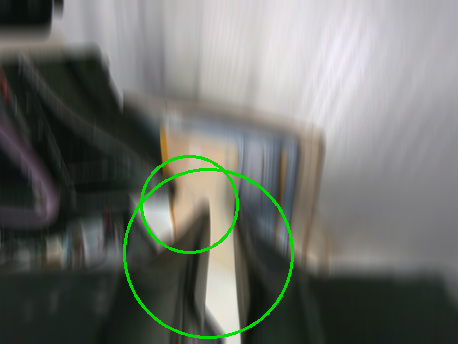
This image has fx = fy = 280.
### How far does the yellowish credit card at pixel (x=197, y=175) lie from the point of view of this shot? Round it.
~16 centimeters.

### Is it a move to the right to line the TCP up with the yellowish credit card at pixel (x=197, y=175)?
No.

